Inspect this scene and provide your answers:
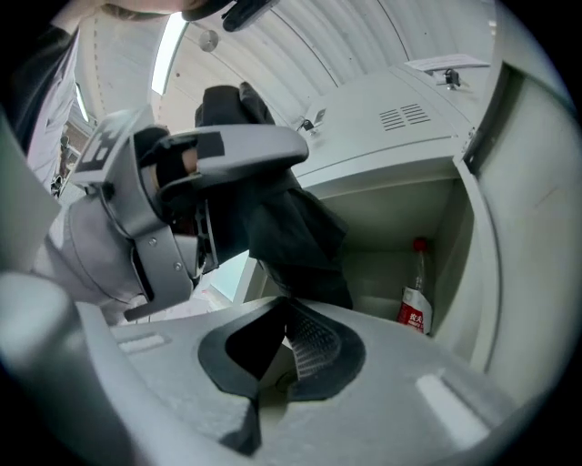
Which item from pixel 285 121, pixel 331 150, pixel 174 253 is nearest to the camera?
pixel 174 253

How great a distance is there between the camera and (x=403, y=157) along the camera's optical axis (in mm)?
113

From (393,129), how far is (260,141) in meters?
0.178

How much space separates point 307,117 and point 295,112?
4.545ft

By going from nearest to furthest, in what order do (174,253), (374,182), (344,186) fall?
(174,253) → (374,182) → (344,186)

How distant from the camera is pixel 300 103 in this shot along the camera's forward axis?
3.841 feet

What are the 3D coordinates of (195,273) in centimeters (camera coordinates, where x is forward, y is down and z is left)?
(10.0, 3.6, 8.0)

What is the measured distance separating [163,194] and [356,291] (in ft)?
1.737

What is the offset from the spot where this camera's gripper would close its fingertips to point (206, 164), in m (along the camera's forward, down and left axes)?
(-0.023, -0.100, 0.051)

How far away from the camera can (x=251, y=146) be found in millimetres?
93

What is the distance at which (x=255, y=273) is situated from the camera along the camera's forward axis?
196mm

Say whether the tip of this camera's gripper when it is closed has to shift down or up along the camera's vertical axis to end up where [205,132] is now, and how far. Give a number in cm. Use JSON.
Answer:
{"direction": "up", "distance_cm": 12.7}

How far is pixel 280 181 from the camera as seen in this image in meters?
0.115

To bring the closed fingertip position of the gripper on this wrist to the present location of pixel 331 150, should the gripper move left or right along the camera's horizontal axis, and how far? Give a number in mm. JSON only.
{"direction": "right", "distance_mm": 75}

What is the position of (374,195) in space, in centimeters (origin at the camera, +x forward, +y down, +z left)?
(16.7, -4.9, -11.6)

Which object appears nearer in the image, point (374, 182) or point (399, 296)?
point (374, 182)

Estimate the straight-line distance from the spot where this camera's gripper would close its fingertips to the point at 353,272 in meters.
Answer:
0.436

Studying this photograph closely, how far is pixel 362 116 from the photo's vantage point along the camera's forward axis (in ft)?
0.602

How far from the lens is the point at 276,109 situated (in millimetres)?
1291

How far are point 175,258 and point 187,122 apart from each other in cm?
264.4

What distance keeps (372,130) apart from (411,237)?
26.5 cm

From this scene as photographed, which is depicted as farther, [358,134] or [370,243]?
[370,243]

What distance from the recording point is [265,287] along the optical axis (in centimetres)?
20.2

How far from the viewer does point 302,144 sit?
0.105m

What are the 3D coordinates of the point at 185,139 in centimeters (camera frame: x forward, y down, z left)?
(8.0, -7.1, 8.0)

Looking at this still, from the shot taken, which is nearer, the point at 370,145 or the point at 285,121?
the point at 370,145

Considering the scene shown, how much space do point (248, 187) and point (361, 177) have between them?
131 mm
